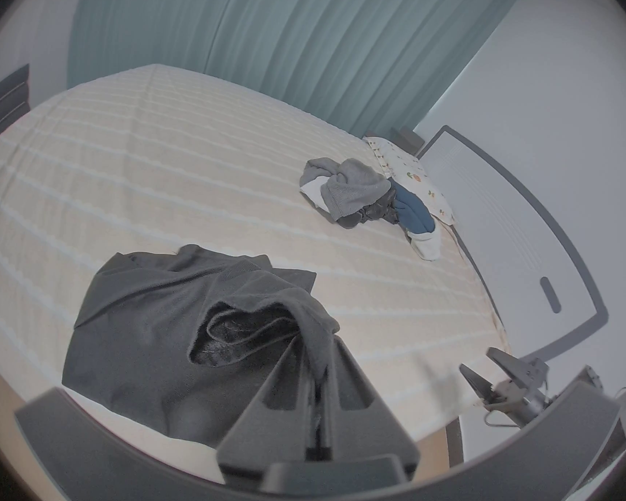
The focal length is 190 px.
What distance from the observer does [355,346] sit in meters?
0.28

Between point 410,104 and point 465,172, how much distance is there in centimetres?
82.8

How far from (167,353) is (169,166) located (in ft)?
1.12

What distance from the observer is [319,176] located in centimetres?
45.5

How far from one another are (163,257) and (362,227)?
436mm

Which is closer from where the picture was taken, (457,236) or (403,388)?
(403,388)

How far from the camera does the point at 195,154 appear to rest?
1.167 ft

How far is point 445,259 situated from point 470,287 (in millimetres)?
170

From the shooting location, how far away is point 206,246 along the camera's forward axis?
0.26 m

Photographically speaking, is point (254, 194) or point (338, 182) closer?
point (254, 194)

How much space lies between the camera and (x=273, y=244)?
32.4 centimetres

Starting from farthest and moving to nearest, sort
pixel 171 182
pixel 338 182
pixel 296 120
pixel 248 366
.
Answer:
pixel 296 120, pixel 338 182, pixel 171 182, pixel 248 366

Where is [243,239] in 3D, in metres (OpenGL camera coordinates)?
(-0.114, 0.017, -0.300)

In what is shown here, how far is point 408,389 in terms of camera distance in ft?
0.88

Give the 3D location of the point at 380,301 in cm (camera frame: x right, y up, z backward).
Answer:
(13.5, -10.4, -36.2)

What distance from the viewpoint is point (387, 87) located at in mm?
1083

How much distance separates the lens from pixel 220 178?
1.150ft

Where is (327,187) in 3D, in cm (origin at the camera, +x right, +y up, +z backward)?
(3.3, 13.7, -40.0)

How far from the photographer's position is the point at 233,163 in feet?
1.30

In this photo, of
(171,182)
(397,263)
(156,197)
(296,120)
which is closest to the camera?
(156,197)

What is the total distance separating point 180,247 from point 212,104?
654mm

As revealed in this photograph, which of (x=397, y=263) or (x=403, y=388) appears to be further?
(x=397, y=263)
